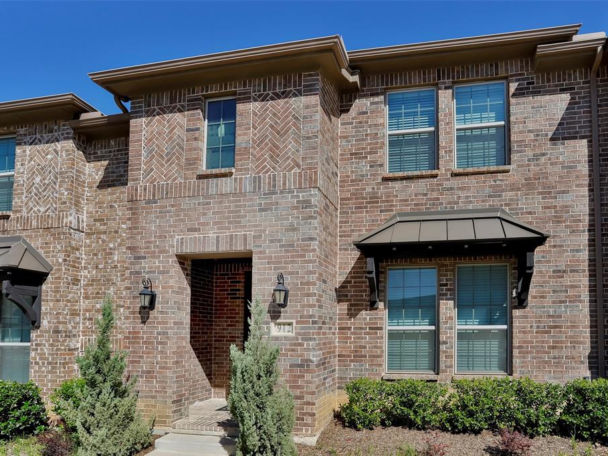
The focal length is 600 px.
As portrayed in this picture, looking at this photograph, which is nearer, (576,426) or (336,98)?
(576,426)

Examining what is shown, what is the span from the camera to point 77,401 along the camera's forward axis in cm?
977

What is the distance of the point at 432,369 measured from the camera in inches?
393

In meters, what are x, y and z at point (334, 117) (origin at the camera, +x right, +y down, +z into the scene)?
(0.53, -1.95, 10.59)

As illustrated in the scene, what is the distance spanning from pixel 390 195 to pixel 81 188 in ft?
20.6

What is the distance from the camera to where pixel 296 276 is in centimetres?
942

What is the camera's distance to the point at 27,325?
11745mm

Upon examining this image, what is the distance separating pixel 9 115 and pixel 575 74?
1070 centimetres

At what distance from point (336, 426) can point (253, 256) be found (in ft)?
9.85

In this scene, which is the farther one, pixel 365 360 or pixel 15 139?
pixel 15 139

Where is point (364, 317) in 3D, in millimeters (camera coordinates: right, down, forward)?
(1026, 1524, 10253)

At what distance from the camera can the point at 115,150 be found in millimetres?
12165

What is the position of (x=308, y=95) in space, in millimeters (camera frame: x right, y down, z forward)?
(65, -2174, 9817)

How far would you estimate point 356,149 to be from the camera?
423 inches

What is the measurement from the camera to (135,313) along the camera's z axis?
10.1 m

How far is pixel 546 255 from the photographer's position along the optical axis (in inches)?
384

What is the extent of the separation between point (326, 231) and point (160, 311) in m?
3.07

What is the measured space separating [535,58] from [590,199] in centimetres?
245

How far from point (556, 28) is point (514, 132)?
1730mm

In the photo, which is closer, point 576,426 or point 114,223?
point 576,426

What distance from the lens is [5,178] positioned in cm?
1247
